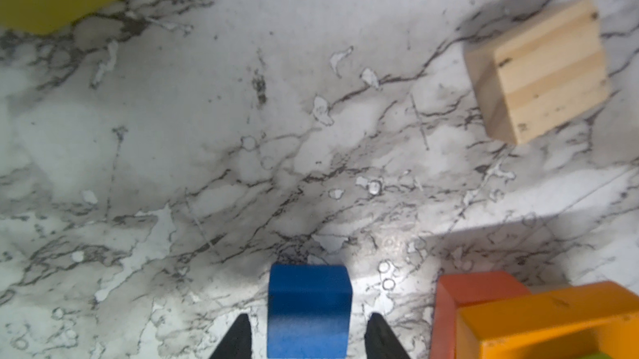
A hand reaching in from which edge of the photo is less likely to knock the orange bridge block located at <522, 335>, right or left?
left
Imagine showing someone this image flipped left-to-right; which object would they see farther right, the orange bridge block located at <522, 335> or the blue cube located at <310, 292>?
the blue cube
